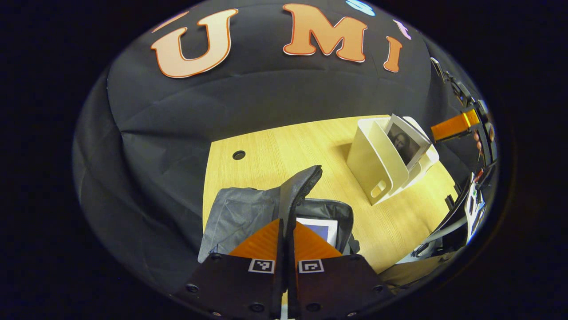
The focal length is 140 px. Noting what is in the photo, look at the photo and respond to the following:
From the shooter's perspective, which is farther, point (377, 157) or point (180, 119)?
point (180, 119)

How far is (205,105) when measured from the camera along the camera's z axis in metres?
0.479

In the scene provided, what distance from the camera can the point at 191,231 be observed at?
0.603 m

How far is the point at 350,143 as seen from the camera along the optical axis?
59.6 cm

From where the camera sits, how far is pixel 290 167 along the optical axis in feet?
1.714

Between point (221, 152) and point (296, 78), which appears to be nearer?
point (296, 78)

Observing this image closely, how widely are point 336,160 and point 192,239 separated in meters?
0.886

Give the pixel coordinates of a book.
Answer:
[321,229]

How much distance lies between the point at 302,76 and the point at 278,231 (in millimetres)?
596

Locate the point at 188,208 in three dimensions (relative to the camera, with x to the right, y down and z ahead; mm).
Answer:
(-560, 297, 661)

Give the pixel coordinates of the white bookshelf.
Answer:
[377,164]

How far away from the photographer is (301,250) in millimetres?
81

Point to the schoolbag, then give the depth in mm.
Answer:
[248, 213], 370 mm

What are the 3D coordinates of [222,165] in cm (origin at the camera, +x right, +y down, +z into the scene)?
(-25.3, 0.7, 55.5)

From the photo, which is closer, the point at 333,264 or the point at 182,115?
the point at 333,264

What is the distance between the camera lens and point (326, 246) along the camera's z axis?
3.39 inches

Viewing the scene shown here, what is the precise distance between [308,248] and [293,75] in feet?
1.966

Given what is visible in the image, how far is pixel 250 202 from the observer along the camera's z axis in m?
0.398

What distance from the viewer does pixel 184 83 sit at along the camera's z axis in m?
0.361

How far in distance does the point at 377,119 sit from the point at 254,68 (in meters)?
0.484

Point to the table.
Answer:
(284, 151)
